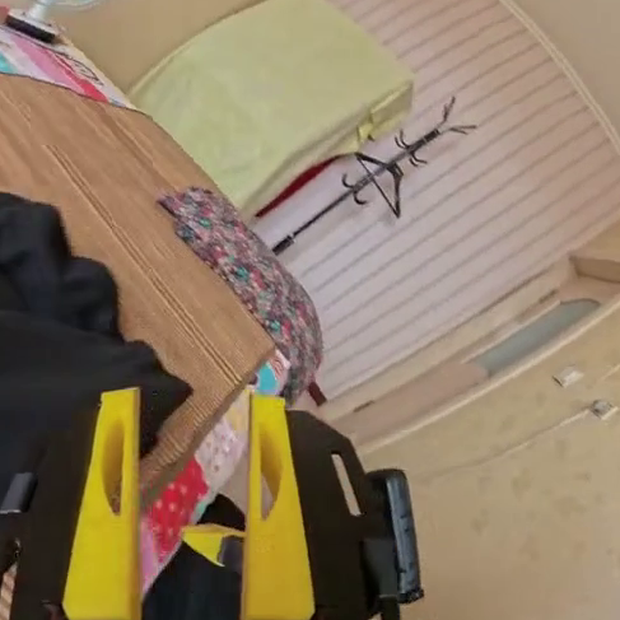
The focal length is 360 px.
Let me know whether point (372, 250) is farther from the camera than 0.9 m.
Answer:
yes
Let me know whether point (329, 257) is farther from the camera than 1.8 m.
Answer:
yes
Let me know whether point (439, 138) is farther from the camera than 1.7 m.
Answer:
yes
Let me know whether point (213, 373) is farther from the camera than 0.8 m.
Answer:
no
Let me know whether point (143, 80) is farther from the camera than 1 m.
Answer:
yes
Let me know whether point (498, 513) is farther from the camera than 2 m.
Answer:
no
